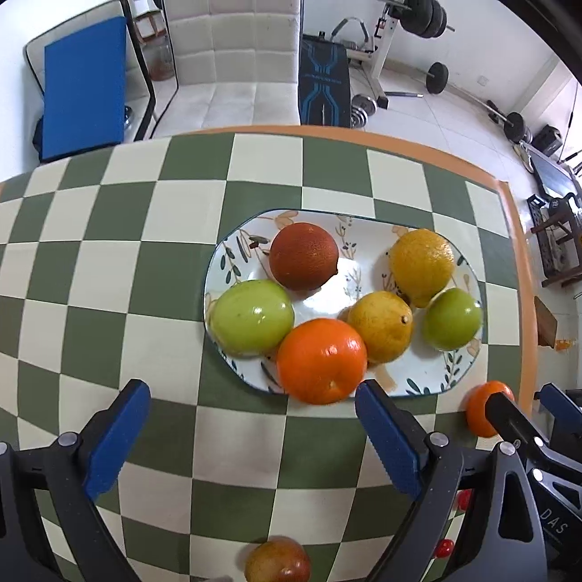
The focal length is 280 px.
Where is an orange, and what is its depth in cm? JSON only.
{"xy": [322, 354], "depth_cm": 16.6}
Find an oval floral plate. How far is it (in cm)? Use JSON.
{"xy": [422, 370], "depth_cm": 22.0}
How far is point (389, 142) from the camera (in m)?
0.282
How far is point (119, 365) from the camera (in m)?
0.241
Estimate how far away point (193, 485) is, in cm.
21.9
